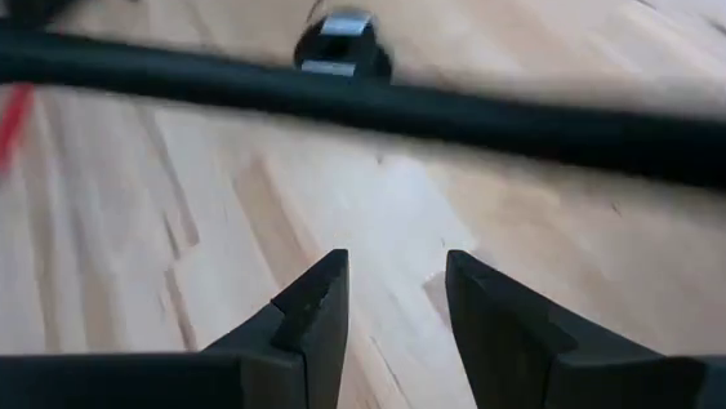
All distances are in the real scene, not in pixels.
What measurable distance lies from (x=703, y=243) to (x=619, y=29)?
0.139m

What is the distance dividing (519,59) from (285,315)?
0.265 meters

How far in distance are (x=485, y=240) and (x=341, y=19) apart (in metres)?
0.185

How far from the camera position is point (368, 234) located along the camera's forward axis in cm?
28.2

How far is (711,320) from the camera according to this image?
0.207 meters

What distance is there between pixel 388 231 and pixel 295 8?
0.222 metres

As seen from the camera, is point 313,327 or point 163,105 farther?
point 163,105

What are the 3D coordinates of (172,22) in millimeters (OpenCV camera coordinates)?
(-194, -185, 416)

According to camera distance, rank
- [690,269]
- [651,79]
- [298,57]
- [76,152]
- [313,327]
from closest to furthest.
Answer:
1. [313,327]
2. [690,269]
3. [651,79]
4. [298,57]
5. [76,152]

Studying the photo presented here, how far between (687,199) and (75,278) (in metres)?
0.457

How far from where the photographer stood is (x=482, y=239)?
0.839ft

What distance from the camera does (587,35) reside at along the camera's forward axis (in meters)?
0.266

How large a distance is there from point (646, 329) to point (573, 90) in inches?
5.65

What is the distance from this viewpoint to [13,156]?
448 millimetres

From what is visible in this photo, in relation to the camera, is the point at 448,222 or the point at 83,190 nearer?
the point at 448,222

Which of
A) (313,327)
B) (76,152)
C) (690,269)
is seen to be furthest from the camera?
(76,152)

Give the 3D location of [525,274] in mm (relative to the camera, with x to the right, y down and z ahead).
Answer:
(94, 40, 242)

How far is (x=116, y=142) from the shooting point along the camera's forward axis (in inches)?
15.58

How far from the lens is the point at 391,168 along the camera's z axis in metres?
0.289

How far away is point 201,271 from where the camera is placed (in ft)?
1.054

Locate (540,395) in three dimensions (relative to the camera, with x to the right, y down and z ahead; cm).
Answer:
(2.6, 2.8, 6.1)

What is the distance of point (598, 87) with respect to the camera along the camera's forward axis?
0.836 feet

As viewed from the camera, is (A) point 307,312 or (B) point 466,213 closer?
(A) point 307,312
